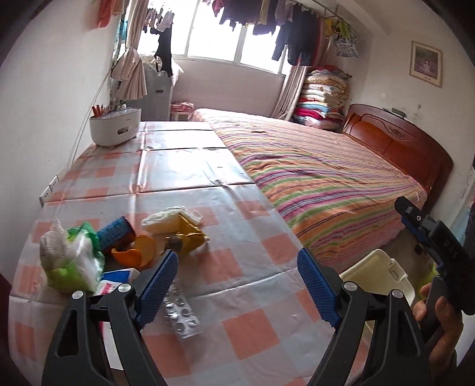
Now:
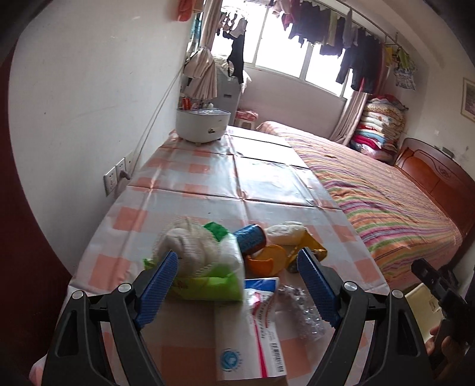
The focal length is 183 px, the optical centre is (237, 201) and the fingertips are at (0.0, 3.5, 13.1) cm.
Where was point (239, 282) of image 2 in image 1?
[83, 272]
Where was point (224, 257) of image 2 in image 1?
[69, 251]
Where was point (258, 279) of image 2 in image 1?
[118, 271]
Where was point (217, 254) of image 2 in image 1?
[66, 249]
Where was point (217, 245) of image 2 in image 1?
[68, 240]
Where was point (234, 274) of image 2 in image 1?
[72, 265]
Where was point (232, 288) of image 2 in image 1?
[75, 278]
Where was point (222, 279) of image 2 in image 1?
[64, 270]
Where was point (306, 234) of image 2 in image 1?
[181, 218]
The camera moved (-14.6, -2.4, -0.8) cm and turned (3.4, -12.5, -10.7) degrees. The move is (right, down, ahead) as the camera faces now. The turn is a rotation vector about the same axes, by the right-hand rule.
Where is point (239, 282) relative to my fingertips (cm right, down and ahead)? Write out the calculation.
Match in image 1: (83, 272)
Lens distortion: too large to triangulate
Depth by eye ≈ 16.1 cm
Right of the camera ≈ 0.2 cm
Down from the camera ≈ 7.6 cm
From the fingertips = (right, down, depth) - fingertips = (0.2, 7.6, 16.1) - (0.0, 3.5, 13.1) = (0.2, 4.1, 3.0) cm
If I closed now, would that point be between the fingertips? no
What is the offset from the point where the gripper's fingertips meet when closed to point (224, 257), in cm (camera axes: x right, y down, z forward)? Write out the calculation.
Match in image 1: (69, 251)
Lens distortion: too large to triangulate
Depth by eye ≈ 17.2 cm
Right of the camera ≈ -1.3 cm
Down from the camera ≈ 5.5 cm
From the fingertips = (right, down, depth) - fingertips = (-1.3, 5.5, 17.2) - (0.0, 3.5, 13.1) = (-1.3, 2.0, 4.1) cm
If I closed now, would that point be between the fingertips? no
